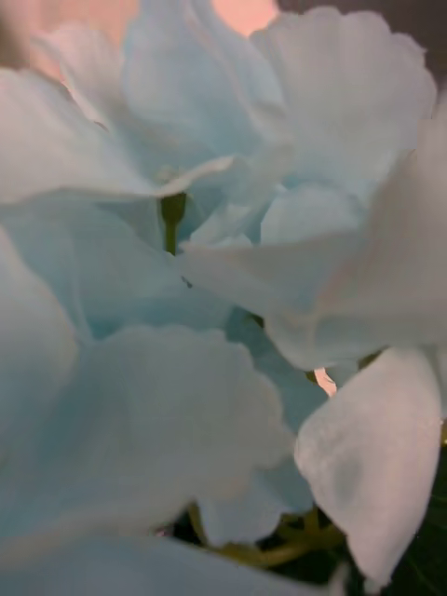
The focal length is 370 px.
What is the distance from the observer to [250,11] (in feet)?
1.02
